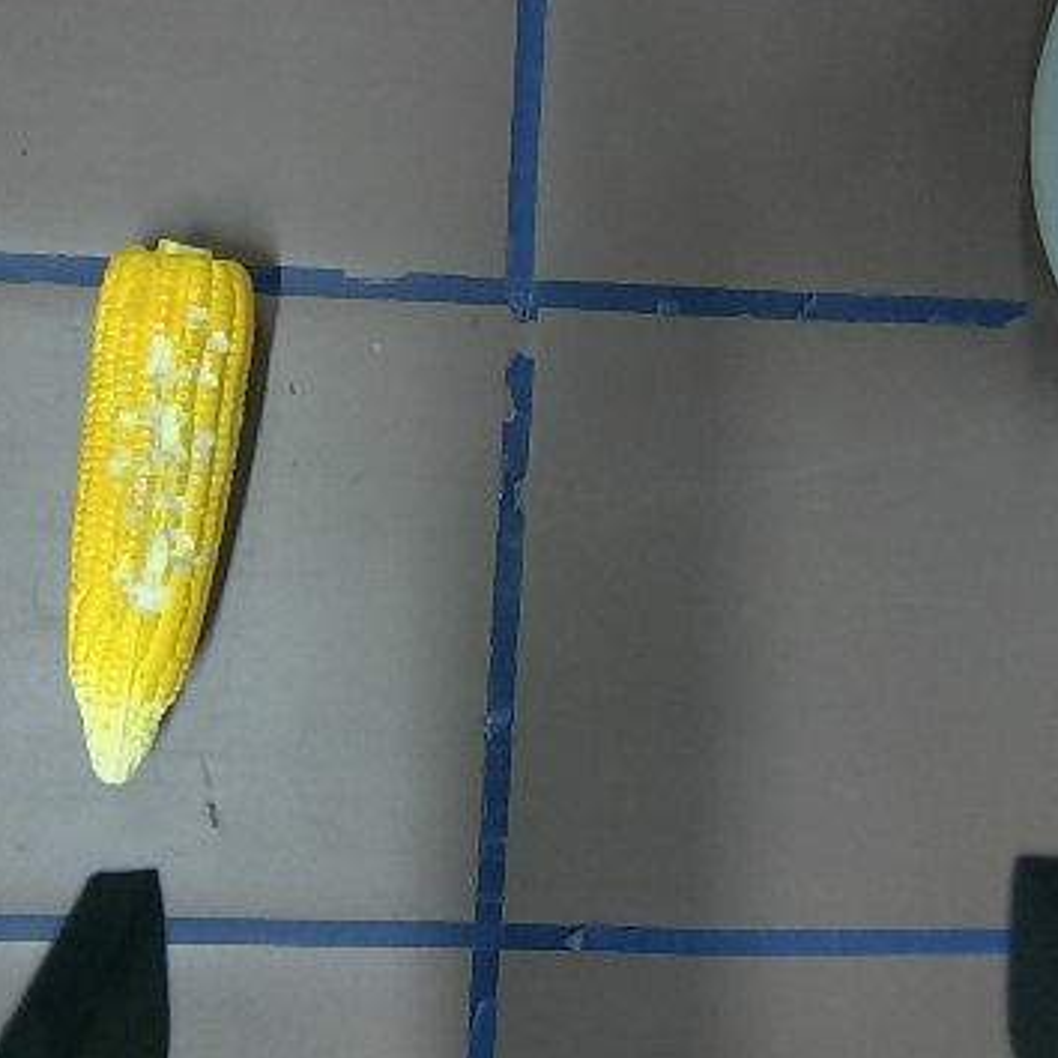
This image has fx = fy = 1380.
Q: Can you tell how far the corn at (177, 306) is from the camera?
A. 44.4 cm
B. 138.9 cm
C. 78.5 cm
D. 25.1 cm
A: A. 44.4 cm
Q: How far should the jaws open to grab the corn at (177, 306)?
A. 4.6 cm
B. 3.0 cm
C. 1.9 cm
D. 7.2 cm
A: A. 4.6 cm
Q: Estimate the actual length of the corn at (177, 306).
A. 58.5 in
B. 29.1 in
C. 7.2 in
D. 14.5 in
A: C. 7.2 in
